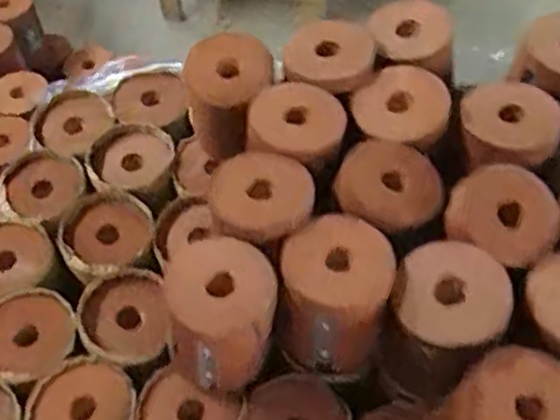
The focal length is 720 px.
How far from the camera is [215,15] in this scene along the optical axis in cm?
138.4

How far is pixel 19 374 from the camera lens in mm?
572

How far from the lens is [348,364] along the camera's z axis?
56.4 cm

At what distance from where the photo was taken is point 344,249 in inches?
20.62

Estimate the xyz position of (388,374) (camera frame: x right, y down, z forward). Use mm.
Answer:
(82, 125, 551)

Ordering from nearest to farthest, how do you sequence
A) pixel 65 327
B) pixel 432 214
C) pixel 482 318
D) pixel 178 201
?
pixel 482 318 → pixel 432 214 → pixel 65 327 → pixel 178 201

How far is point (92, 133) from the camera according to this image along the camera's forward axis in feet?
2.401

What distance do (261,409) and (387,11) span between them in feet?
1.199

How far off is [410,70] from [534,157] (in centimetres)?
12.6

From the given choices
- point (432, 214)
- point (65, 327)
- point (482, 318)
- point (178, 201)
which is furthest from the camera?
point (178, 201)

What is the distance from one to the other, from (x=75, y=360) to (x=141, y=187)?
0.183 m

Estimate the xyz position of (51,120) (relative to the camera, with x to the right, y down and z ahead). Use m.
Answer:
(-0.234, -0.092, 0.728)

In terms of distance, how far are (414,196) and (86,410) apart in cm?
30.4

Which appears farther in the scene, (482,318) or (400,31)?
(400,31)

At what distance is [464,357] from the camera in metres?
0.524

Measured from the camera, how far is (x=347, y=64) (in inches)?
24.28

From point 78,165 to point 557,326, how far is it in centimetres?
44.4

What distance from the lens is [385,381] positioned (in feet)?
1.826

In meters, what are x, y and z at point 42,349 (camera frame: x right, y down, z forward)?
(-0.200, 0.117, 0.595)

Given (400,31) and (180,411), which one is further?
(400,31)

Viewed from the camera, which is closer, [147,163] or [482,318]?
[482,318]

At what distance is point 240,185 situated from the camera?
54.5 centimetres

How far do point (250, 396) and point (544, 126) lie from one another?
1.021 feet
